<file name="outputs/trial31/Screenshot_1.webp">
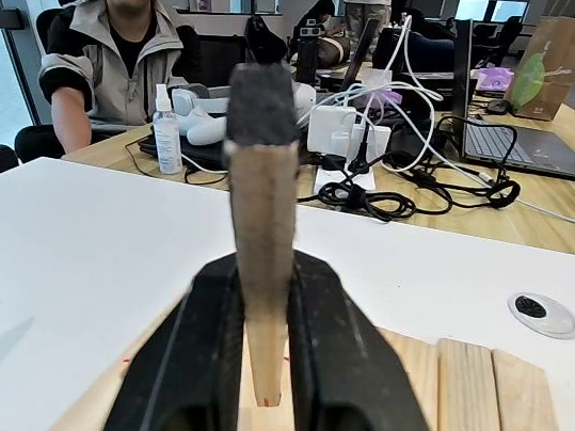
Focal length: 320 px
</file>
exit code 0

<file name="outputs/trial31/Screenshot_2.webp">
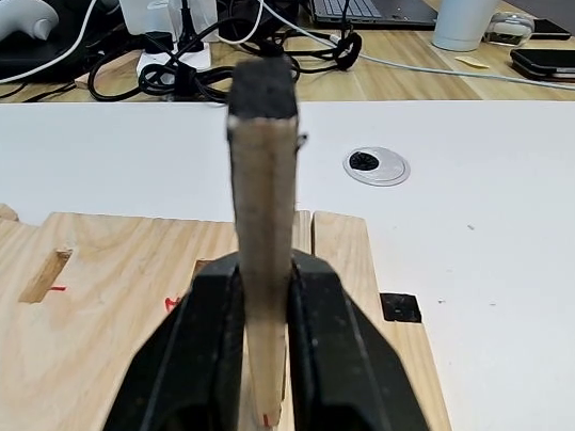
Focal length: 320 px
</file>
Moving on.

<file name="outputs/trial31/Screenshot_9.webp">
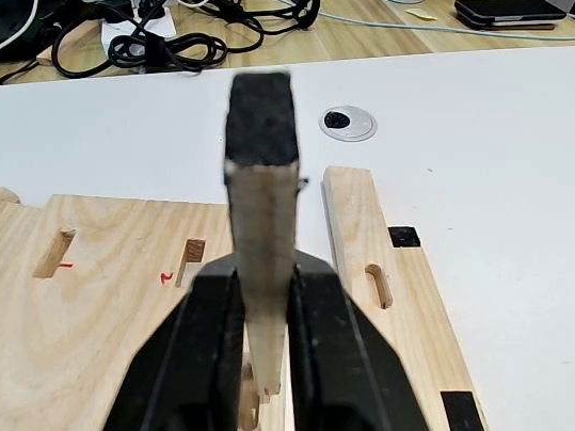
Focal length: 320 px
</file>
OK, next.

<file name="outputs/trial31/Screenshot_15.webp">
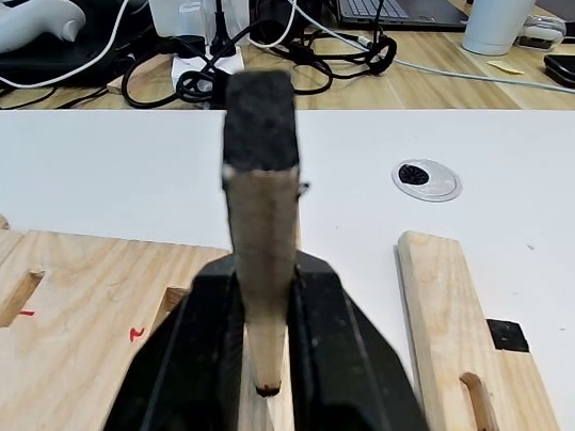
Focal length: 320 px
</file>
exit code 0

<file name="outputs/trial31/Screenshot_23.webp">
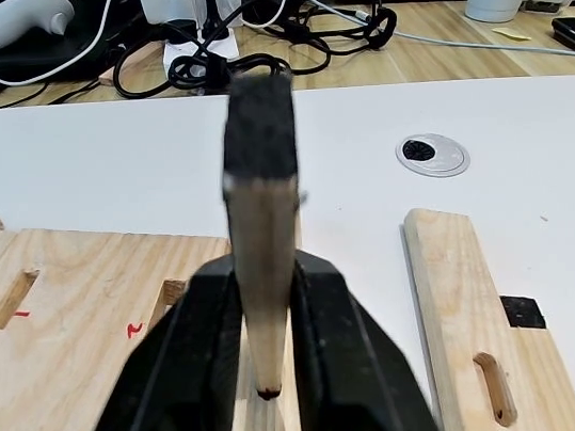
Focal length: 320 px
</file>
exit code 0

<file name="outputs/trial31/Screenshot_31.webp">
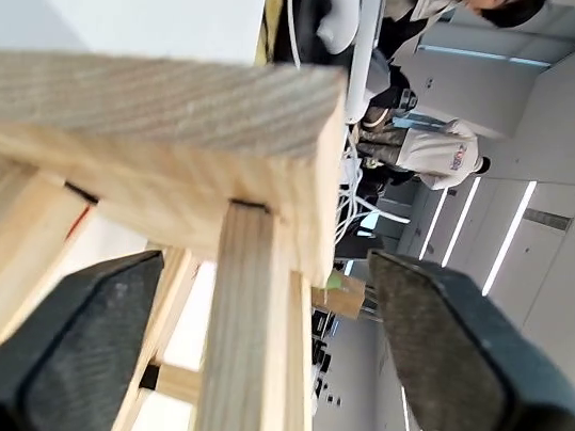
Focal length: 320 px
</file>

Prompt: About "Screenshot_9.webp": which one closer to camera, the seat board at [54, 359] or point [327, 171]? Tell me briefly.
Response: Should be the seat board at [54, 359].

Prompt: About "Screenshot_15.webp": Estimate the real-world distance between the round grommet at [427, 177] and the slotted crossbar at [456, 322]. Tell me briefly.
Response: ~157 millimetres

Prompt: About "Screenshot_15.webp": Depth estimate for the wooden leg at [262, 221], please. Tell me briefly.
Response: The depth is 58 millimetres.

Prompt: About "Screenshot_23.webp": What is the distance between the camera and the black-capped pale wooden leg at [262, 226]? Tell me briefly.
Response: The black-capped pale wooden leg at [262, 226] sits about 57 millimetres away.

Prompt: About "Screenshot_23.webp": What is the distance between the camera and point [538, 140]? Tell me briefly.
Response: I'd estimate 303 millimetres.

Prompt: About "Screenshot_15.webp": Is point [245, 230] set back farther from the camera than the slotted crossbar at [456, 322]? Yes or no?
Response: no

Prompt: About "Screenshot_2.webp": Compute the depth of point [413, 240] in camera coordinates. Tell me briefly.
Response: It's about 237 millimetres away.

